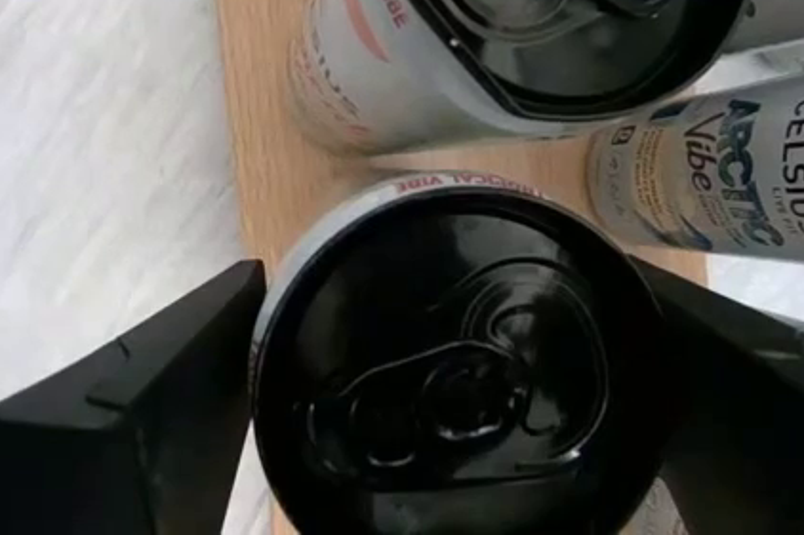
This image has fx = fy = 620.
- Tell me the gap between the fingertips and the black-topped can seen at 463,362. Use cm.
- 2.7 centimetres.
